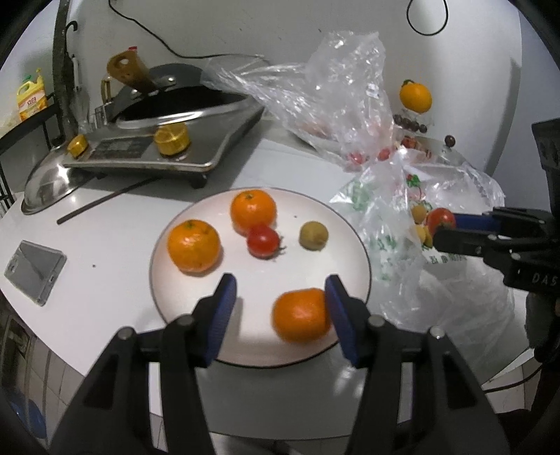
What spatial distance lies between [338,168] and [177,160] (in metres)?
0.260

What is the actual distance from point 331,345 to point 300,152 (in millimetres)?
353

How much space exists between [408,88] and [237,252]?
1.934 feet

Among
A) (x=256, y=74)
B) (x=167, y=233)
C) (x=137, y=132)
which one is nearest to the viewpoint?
(x=167, y=233)

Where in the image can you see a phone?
(34, 271)

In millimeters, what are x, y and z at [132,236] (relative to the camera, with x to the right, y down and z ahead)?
(-165, 12, 202)

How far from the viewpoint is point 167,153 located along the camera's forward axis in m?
0.200

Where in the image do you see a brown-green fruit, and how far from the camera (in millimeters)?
[314, 235], 188 millimeters

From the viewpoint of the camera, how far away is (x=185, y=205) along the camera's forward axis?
0.813ft

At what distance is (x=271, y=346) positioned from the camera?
0.426 ft

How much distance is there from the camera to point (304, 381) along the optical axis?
118 millimetres

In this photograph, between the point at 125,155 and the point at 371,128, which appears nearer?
the point at 125,155

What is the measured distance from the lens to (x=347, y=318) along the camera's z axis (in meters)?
0.081

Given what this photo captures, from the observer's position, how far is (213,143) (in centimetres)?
21.5

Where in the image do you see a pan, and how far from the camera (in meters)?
[181,104], 0.294 meters

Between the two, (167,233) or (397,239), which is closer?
(167,233)

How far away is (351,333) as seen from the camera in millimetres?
74

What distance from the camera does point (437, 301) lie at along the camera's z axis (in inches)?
6.54

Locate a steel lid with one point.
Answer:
[45,188]

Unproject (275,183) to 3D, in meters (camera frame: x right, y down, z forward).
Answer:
(-0.004, -0.060, 0.298)

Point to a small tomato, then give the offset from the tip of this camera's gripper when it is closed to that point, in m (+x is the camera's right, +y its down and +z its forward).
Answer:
(263, 241), offset (-0.012, -0.022, 0.045)

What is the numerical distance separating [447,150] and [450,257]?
0.917 feet

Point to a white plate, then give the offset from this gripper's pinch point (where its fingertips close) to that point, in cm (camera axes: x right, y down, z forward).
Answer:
[189, 298], offset (-6.9, 2.2, 2.0)
